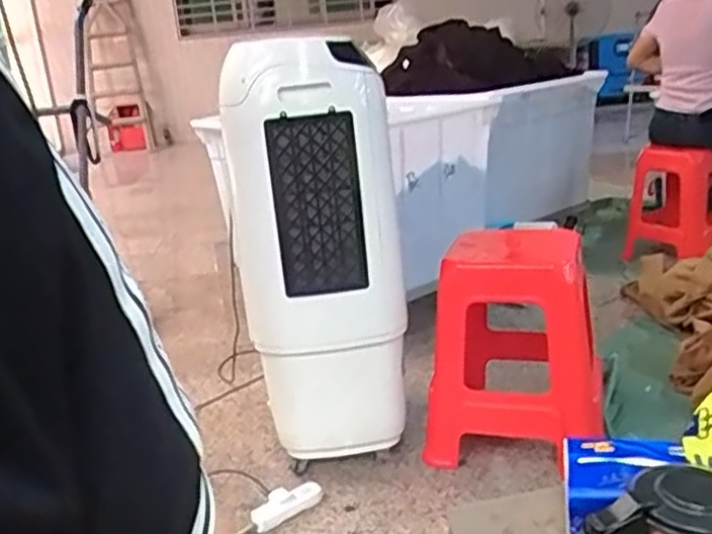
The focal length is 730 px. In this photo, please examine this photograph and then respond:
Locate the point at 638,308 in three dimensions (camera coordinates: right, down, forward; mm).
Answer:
(885, 131, 2285)

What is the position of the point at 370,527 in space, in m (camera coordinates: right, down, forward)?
(0.030, 0.541, 1.516)

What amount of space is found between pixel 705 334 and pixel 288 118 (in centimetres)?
115.8

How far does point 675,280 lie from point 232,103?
51.39 inches

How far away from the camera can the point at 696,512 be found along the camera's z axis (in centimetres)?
50.6

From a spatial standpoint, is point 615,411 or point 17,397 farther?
point 615,411

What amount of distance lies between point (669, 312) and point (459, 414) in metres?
0.820

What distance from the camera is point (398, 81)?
2880 mm

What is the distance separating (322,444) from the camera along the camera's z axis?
177.0 centimetres

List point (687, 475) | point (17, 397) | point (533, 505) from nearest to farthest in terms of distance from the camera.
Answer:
1. point (17, 397)
2. point (687, 475)
3. point (533, 505)

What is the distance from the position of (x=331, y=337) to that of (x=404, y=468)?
0.381 meters

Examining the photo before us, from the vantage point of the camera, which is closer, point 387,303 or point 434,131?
point 387,303

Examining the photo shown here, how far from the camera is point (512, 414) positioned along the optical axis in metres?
1.555

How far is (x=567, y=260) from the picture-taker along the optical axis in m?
1.545

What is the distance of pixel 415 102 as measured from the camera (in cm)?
266.4

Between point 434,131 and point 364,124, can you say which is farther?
point 434,131

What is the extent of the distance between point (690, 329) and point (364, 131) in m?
1.092

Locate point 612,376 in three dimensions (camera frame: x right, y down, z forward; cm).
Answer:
(64.8, 27.7, 184.4)

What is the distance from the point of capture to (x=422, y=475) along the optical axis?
64.81 inches

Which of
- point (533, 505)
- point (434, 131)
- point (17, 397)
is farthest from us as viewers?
point (434, 131)

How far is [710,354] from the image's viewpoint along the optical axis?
1.796m

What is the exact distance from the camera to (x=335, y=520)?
1541 mm

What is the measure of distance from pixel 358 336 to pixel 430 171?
76.9cm
